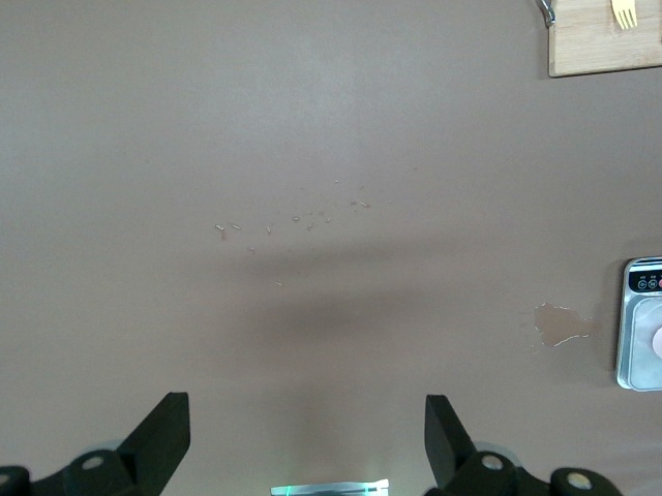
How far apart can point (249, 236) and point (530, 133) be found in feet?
1.332

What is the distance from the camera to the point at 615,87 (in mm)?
519

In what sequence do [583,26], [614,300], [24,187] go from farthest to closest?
[614,300] → [24,187] → [583,26]

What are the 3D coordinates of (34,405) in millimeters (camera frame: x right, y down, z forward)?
(-472, 242, 626)

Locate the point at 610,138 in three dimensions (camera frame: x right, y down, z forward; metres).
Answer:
(0.372, -0.153, 0.534)

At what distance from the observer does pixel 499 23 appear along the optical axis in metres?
0.502

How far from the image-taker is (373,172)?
545 mm

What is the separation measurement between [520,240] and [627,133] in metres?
0.194

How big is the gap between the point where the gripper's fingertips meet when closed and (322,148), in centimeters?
42.5

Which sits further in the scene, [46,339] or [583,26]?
[46,339]

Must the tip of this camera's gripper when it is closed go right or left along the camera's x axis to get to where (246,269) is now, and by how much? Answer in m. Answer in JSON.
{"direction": "left", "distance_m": 0.115}

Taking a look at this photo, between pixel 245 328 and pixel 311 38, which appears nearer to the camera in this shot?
pixel 311 38

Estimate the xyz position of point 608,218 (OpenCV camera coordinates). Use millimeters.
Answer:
(387, -48, 559)

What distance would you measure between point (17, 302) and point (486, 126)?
716 millimetres

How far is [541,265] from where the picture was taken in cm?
57.5

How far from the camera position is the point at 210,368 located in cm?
61.2

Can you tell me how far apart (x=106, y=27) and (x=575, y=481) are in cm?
63.3

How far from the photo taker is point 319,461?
65.0 centimetres

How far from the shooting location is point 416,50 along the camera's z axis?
1.670ft

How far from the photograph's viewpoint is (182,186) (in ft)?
1.801

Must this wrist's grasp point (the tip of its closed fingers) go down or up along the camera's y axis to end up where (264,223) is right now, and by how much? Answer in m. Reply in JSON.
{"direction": "up", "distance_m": 0.103}

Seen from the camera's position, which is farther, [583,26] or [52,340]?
[52,340]

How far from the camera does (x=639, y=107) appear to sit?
20.67 inches

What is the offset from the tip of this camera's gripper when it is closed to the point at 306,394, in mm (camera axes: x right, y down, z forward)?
(-32, 158, 458)

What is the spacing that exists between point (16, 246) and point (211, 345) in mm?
310

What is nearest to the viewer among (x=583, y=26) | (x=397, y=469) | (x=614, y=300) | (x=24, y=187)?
(x=583, y=26)

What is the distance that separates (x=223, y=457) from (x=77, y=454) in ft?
0.783
